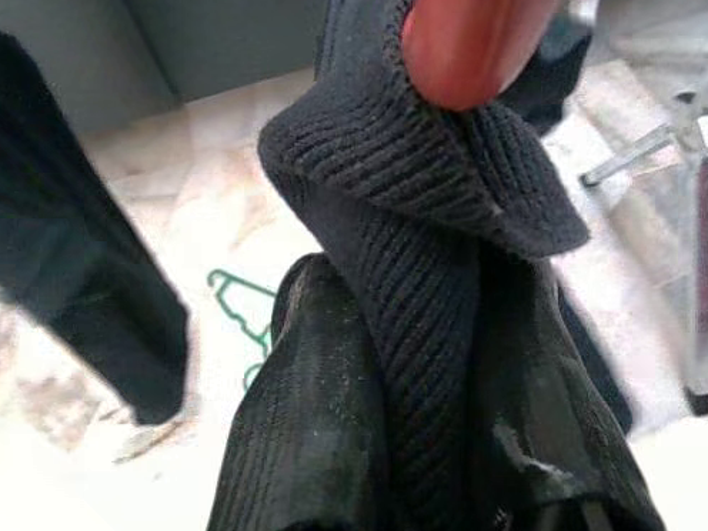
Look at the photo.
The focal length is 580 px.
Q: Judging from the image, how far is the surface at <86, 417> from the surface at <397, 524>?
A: 91.8 cm.
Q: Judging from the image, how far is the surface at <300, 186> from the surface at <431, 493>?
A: 3.7 cm.
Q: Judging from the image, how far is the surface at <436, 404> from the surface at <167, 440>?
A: 84.1 cm.
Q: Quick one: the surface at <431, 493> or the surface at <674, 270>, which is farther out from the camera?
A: The surface at <674, 270>.
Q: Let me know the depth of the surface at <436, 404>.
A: 6.2 cm.
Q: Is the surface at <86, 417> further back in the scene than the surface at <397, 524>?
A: Yes.
